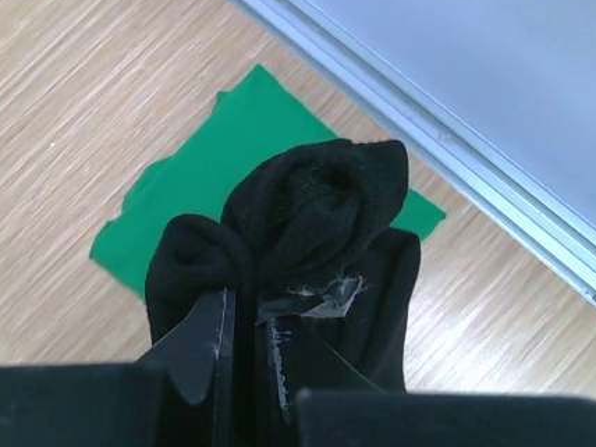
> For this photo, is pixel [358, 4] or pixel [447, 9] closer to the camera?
pixel [447, 9]
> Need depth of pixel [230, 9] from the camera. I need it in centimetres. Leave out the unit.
44.4
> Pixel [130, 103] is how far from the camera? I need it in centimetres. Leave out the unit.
42.8
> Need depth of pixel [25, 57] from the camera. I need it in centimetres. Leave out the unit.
44.2
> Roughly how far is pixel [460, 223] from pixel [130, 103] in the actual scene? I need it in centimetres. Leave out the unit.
26.9
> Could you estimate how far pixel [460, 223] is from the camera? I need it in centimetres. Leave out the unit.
39.6
